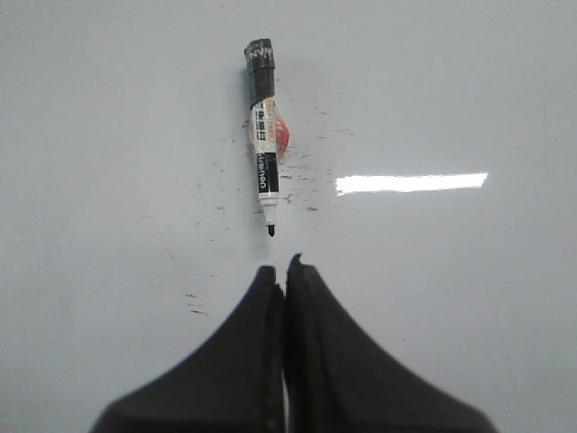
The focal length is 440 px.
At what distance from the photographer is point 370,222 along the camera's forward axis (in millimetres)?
328

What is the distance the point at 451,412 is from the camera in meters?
0.061

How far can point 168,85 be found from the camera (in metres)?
0.337

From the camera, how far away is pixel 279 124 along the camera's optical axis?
31.5 cm

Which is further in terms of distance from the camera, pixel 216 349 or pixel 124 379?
pixel 124 379

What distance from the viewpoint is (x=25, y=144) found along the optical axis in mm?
339

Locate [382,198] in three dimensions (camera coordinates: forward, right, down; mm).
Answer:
(328, 69, 1)

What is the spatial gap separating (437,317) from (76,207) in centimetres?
28.1

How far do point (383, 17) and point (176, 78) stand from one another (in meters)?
0.163

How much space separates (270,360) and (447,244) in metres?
0.277

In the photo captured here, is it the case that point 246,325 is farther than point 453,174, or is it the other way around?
point 453,174

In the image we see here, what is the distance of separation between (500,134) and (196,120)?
0.743ft

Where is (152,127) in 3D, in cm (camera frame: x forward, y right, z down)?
(33.6, -10.3, -5.2)

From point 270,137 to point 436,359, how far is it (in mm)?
199

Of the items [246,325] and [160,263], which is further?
[160,263]

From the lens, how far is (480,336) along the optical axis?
321mm

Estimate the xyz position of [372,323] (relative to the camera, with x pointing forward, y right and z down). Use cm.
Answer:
(32.4, 6.1, 9.3)

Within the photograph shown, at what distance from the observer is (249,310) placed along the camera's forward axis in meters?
0.096

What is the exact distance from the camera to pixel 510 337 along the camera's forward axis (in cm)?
32.0

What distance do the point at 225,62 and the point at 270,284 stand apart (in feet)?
0.853

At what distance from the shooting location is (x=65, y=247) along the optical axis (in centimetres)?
33.5
